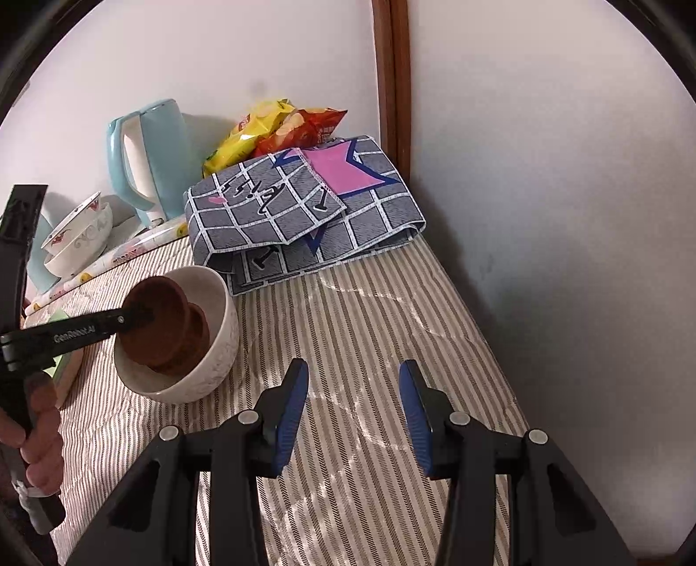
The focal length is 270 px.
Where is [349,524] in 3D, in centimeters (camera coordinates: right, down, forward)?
(0.0, 16.0, 12.7)

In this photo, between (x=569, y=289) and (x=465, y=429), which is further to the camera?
(x=569, y=289)

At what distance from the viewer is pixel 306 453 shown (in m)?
0.164

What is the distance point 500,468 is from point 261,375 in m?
0.192

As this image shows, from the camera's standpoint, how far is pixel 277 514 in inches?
5.24

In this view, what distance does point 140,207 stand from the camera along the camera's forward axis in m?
0.304

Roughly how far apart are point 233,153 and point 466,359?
1.394ft

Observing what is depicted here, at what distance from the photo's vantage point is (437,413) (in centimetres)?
7.7

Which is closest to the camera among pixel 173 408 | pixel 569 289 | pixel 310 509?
pixel 310 509

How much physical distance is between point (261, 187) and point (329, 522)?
34.2 centimetres

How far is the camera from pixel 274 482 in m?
0.148

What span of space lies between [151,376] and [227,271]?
138 millimetres

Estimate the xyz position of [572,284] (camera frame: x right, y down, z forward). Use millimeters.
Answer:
(228, -2, 206)

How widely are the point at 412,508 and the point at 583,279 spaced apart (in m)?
0.250

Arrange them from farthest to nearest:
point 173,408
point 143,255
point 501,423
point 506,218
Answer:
point 143,255
point 506,218
point 173,408
point 501,423

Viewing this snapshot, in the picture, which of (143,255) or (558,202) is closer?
(558,202)

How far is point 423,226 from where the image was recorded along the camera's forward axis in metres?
0.272

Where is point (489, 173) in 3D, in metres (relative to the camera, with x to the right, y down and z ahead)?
(0.183, -0.146, 0.300)

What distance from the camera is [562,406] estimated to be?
229mm

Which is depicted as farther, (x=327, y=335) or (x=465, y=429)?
(x=327, y=335)

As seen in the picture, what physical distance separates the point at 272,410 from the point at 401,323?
0.169 m

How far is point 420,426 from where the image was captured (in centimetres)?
7.7

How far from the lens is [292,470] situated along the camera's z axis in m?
0.155
